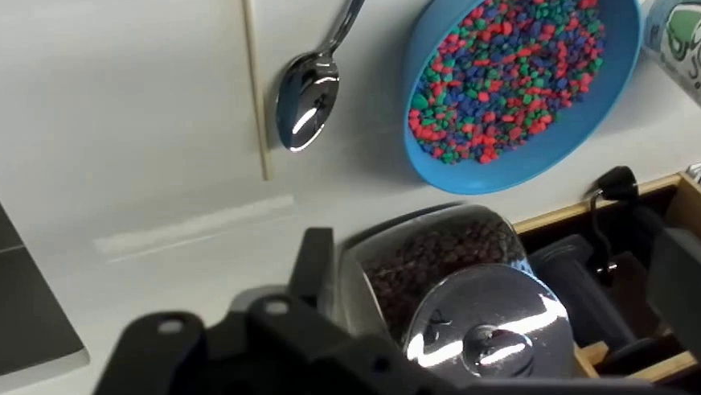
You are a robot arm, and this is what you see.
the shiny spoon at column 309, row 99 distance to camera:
0.373 metres
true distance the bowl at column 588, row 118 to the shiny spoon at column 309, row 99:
0.209 metres
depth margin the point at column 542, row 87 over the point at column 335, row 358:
0.327 metres
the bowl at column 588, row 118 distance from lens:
0.428 metres
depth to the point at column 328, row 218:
0.490 metres
